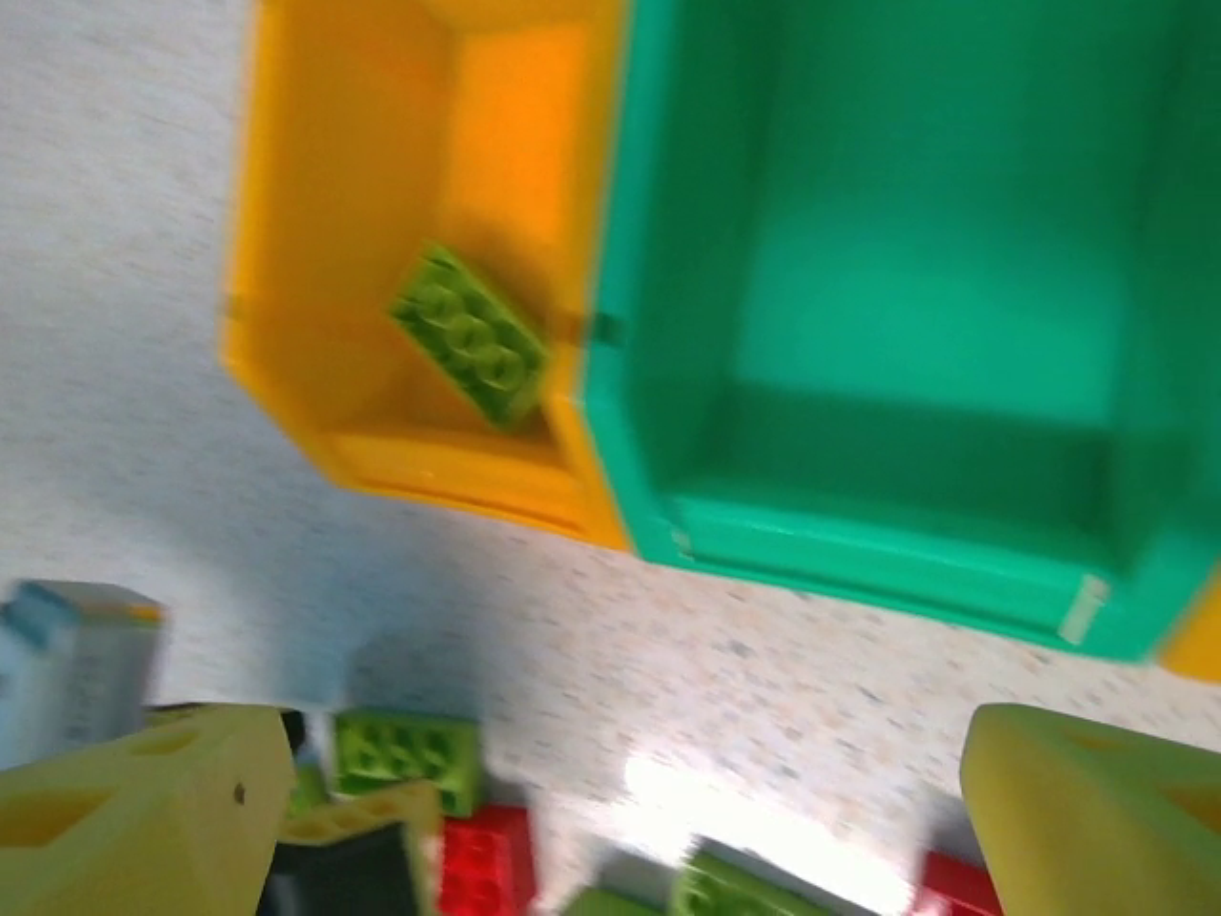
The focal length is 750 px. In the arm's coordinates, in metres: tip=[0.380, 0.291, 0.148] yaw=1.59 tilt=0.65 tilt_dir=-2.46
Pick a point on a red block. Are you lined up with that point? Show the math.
Red block: pixel (489, 853)
Spot straight below the gripper: (823, 596)
Gap right in the image ≈ -0.109 m
Gap up in the image ≈ -0.089 m
Image right, in the arm's axes = (cos(yaw), sin(yaw)) = (cos(1.59), sin(1.59)) = (-0.019, 1.000)
Image up, in the arm's axes = (-sin(yaw), cos(yaw)) = (-1.000, -0.019)
Move = gap right × image right + gap up × image up = -0.109 × (-0.019, 1.000) + (-0.089) × (-1.000, -0.019) = (0.091, -0.107) m
Goal = tip + move = (0.380, 0.291) + (0.091, -0.107) = (0.471, 0.184) m
Length of the move = √(0.091² + (-0.107)²) = 0.140 m
Lined up (within 0.02 m)? 0.140 ≥ 0.02, so no
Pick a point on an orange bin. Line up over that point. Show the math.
Orange bin: pixel (413, 123)
Spot straight below the gripper: (823, 596)
Gap right in the image ≈ -0.127 m
Gap up in the image ≈ 0.157 m
Image right, in the arm's axes = (cos(yaw), sin(yaw)) = (cos(1.59), sin(1.59)) = (-0.019, 1.000)
Image up, in the arm's axes = (-sin(yaw), cos(yaw)) = (-1.000, -0.019)
Move = gap right × image right + gap up × image up = -0.127 × (-0.019, 1.000) + 0.157 × (-1.000, -0.019) = (-0.155, -0.130) m
Goal = tip + move = (0.380, 0.291) + (-0.155, -0.130) = (0.225, 0.161) m
Length of the move = √((-0.155)² + (-0.130)²) = 0.202 m
Lined up to begin with (within 0.02 m)? 0.202 ≥ 0.02, so no
